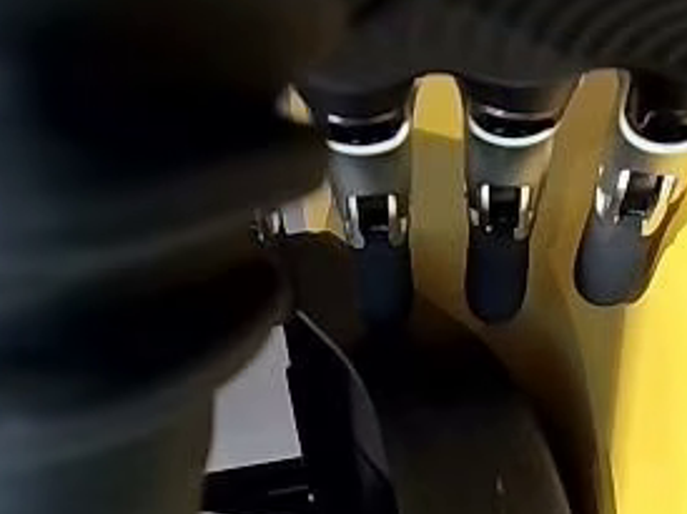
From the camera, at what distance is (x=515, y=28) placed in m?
0.080

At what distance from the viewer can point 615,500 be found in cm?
17.1

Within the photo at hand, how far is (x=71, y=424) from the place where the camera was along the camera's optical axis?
0.054 m

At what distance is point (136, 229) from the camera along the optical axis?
0.051 m

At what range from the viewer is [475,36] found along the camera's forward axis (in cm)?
8.1

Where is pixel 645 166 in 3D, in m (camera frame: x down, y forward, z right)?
(-0.014, 0.122, 0.046)

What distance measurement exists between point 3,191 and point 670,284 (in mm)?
127

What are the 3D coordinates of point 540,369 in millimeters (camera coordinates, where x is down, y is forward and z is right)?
(29, 202, 52)

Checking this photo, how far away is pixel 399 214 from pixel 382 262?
0.63 inches

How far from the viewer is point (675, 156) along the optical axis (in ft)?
0.383

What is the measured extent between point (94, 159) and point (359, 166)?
0.102 m

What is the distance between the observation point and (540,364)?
20.2 cm

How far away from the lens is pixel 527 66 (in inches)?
3.46

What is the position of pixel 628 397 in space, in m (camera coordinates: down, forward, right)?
(0.029, 0.163, 0.061)

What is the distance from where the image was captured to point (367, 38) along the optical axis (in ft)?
0.258

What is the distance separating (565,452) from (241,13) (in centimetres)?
16.7

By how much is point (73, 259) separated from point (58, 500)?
0.062 feet
